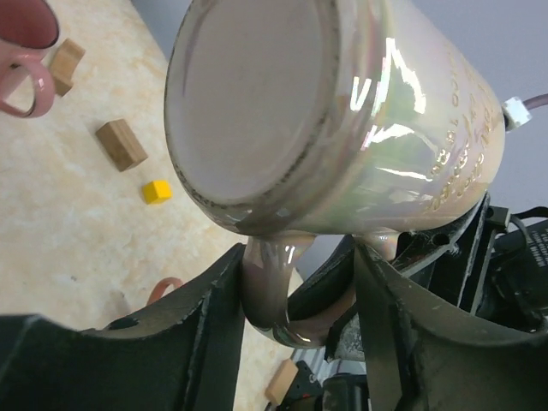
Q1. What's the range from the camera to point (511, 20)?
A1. about 52.5 centimetres

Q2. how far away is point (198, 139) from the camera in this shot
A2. about 11.2 centimetres

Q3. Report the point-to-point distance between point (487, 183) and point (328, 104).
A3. about 10.4 centimetres

